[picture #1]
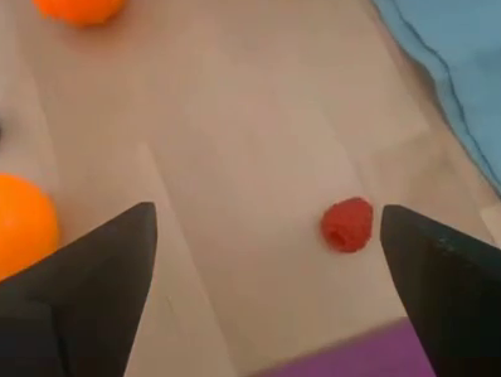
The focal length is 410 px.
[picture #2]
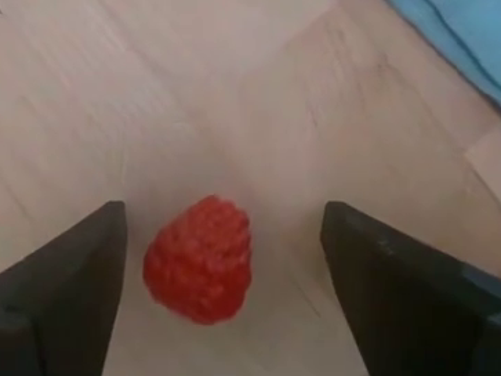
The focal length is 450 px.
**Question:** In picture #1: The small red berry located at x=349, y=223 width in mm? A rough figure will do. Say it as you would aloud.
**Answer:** twenty-five millimetres

